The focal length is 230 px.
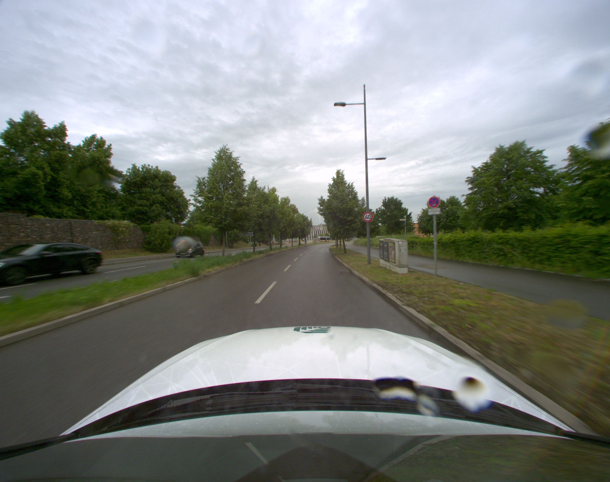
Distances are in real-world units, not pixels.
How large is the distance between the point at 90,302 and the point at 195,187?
401 inches

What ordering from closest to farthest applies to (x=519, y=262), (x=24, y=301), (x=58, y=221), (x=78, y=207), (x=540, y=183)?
(x=24, y=301)
(x=519, y=262)
(x=58, y=221)
(x=540, y=183)
(x=78, y=207)

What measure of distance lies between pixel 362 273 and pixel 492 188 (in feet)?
64.7

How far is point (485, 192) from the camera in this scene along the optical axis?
21518 mm

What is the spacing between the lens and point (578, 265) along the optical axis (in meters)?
7.09

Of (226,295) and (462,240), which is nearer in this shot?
(226,295)

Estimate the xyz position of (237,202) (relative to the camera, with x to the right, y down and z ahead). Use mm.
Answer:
(-4722, -2408, 15054)

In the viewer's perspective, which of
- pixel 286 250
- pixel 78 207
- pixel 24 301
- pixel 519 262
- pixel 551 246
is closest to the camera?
pixel 24 301

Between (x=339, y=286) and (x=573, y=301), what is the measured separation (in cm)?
526

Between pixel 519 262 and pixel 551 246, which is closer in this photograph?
pixel 551 246

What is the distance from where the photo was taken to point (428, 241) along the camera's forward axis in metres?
16.2

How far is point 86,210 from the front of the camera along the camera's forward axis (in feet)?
77.8

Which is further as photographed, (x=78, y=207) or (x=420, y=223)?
(x=420, y=223)

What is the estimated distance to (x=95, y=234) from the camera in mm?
21438

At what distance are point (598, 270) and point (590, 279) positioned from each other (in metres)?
0.51

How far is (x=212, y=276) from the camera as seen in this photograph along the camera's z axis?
33.1 ft

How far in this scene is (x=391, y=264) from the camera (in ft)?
33.5

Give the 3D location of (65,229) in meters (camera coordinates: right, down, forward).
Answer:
(-20.39, -0.87, 19.09)

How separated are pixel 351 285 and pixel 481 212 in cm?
2490

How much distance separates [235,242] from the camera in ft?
157

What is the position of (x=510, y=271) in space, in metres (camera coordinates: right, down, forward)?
(7.44, 1.16, 8.46)

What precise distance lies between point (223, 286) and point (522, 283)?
29.7 feet

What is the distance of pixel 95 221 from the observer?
21.9 m
